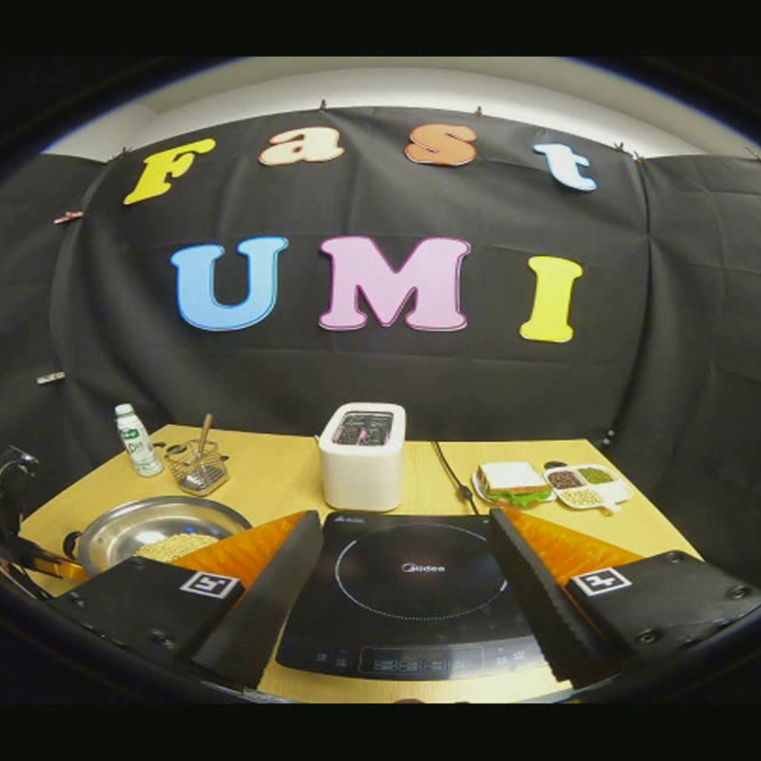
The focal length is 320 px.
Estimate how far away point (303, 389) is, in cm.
80.1
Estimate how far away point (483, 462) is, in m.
0.665
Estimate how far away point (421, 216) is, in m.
0.614
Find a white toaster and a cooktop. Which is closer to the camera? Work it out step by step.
White toaster: at (362, 442), depth ≈ 48.5 cm
Cooktop: at (404, 614), depth ≈ 25.5 cm
Compare the depths: 25.5 < 48.5
Answer: cooktop
